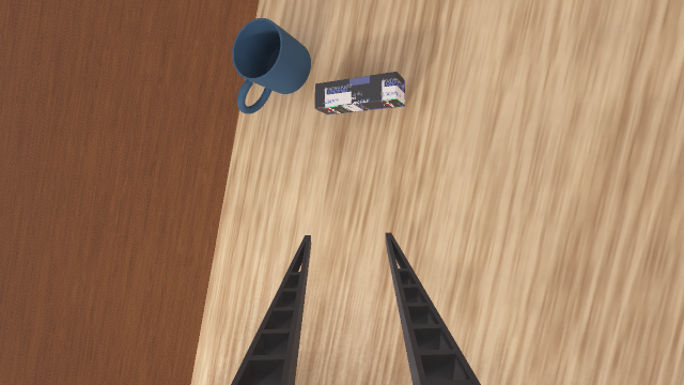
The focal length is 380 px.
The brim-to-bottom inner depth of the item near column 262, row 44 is 63mm.
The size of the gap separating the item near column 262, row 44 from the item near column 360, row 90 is 36mm.
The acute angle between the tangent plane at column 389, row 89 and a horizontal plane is 0°.
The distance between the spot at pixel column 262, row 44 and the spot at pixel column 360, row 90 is 163mm.
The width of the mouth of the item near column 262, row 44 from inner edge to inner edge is 68mm.
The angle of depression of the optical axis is 64°.
